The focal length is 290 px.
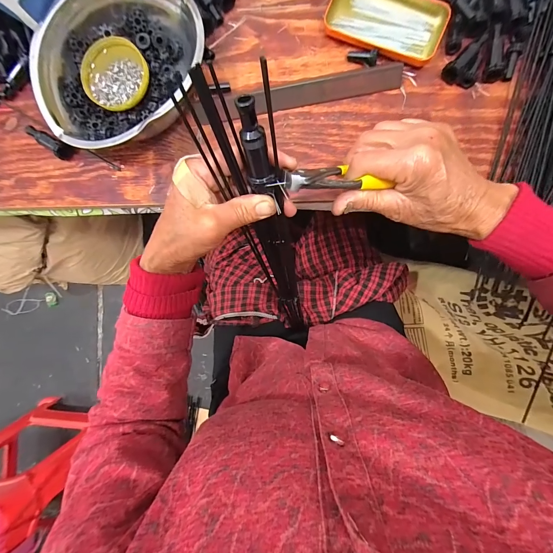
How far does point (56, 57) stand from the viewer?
368 mm

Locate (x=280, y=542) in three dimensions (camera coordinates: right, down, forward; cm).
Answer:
(0.2, 13.4, 14.7)

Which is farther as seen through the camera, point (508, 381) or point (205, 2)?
point (508, 381)

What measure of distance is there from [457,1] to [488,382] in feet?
2.501

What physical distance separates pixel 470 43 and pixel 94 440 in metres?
0.610

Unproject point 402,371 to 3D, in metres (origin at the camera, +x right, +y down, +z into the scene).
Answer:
(0.188, 0.142, 0.434)

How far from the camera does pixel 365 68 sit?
0.373m

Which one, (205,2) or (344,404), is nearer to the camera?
(344,404)

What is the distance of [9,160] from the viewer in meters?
0.420

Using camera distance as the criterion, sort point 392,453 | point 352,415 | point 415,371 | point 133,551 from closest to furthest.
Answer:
point 133,551 < point 392,453 < point 352,415 < point 415,371

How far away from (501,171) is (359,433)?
368 mm

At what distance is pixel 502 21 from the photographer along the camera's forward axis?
1.173 feet

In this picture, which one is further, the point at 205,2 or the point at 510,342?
the point at 510,342

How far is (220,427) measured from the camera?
23.7 centimetres

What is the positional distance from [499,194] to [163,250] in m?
0.281

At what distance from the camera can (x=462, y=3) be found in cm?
35.5

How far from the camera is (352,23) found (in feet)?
1.270

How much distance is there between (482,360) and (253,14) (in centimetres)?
86.6

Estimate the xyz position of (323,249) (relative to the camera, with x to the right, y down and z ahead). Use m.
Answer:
(0.096, -0.055, 0.599)

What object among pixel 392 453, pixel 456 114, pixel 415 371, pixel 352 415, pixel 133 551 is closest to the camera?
pixel 133 551

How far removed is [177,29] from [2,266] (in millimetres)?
823

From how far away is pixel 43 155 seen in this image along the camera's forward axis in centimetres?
41.6

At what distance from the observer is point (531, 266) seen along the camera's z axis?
0.764 ft
